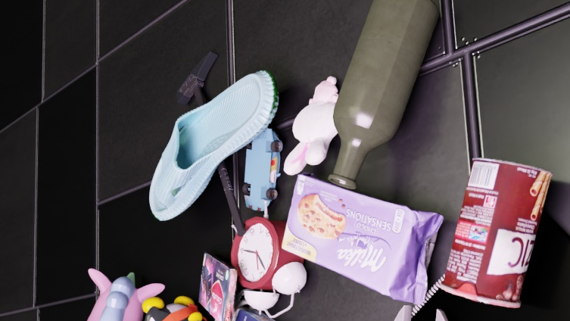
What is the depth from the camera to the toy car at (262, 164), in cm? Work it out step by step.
Edge pixels: (266, 128), (258, 211)
True size parallel to the image plane ~ 11.0 cm
Apparent size = sqrt((266 - 258)**2 + (211 - 128)**2) = 83 px
Focal length ~ 690 px
Depth = focal length * true size / apparent size = 690 * 11.0 / 83 = 91.4 cm
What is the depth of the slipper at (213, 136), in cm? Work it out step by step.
Edge pixels: (271, 77), (149, 203)
True size parallel to the image plane ~ 23.3 cm
Apparent size = sqrt((271 - 149)**2 + (203 - 77)**2) = 175 px
Depth = focal length * true size / apparent size = 690 * 23.3 / 175 = 91.9 cm
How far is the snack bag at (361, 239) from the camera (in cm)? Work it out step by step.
Edge pixels: (287, 216), (430, 258)
True size parallel to the image plane ~ 16.3 cm
Apparent size = sqrt((430 - 287)**2 + (258 - 216)**2) = 149 px
Depth = focal length * true size / apparent size = 690 * 16.3 / 149 = 75.5 cm
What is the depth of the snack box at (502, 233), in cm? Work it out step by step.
Edge pixels: (511, 162), (477, 301)
True size parallel to the image plane ~ 12.7 cm
Apparent size = sqrt((511 - 477)**2 + (301 - 162)**2) = 143 px
Depth = focal length * true size / apparent size = 690 * 12.7 / 143 = 61.3 cm
